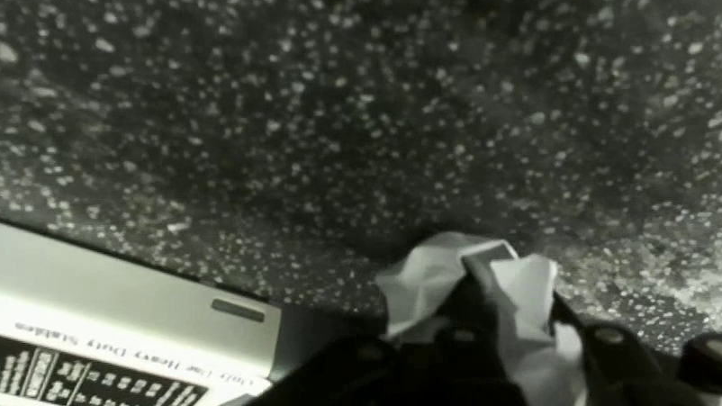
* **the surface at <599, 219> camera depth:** 6.0 inches
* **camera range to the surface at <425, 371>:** 4.6 inches
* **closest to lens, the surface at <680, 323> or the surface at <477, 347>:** The surface at <477, 347>
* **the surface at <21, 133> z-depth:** 5.7 inches
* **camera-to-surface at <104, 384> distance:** 7.8 inches
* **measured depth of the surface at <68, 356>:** 7.2 inches
